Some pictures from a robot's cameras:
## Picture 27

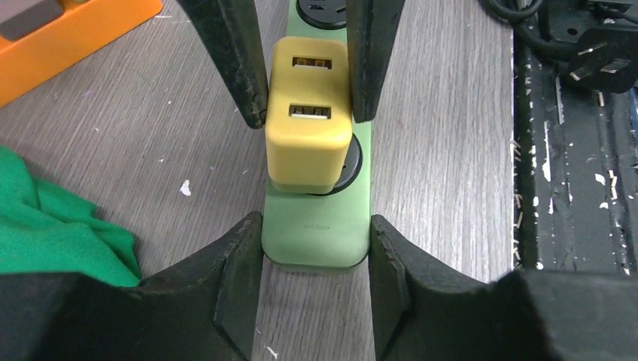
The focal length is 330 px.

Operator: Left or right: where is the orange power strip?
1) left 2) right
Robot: 1
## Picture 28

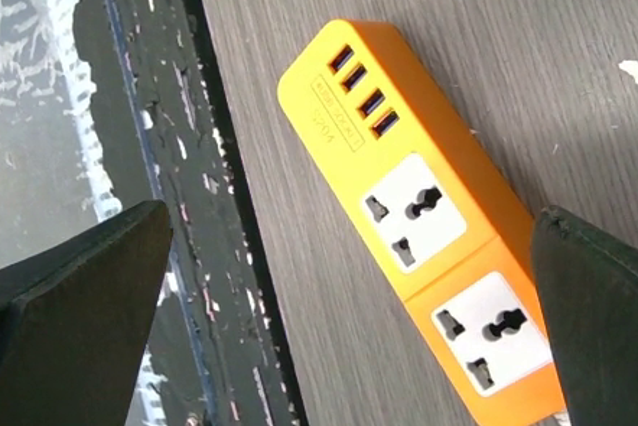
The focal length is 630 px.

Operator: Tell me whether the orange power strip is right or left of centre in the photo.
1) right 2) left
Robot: 1
